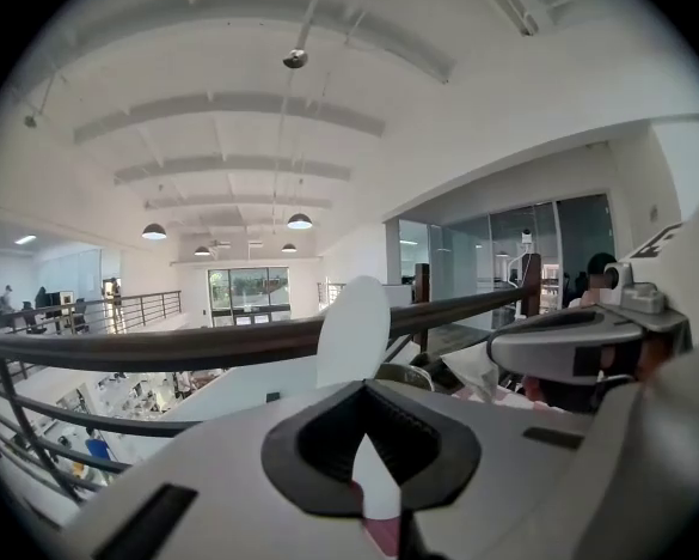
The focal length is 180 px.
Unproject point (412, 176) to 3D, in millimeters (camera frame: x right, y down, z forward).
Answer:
(874, -1466, 2266)

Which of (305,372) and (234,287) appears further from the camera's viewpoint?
(234,287)

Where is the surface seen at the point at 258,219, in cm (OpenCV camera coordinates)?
(-303.7, -203.1, 558.4)

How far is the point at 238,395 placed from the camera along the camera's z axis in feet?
5.20

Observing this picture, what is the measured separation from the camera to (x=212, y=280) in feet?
17.79

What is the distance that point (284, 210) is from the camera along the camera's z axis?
17.525 feet

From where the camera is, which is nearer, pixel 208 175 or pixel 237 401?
pixel 237 401

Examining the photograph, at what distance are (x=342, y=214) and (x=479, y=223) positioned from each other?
132.33 inches

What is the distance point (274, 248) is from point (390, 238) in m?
4.25

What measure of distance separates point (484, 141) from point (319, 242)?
18.719 feet

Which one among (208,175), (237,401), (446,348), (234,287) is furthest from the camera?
(234,287)

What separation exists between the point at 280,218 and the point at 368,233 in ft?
11.25

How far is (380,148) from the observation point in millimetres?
2917

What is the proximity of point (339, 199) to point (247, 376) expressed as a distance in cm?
469.0

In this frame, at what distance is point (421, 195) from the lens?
7.248 feet

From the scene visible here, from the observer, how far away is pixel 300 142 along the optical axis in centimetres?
303.3

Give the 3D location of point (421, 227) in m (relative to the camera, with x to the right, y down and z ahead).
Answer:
(1.715, -1.268, 4.079)

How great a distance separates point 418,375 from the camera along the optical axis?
232 millimetres

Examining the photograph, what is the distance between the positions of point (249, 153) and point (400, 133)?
9.970ft

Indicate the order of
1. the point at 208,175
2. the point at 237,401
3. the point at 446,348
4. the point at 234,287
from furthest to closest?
1. the point at 234,287
2. the point at 208,175
3. the point at 446,348
4. the point at 237,401

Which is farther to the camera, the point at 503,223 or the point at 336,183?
the point at 336,183

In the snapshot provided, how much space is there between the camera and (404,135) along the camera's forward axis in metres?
2.29

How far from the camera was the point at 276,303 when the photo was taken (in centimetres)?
601.7
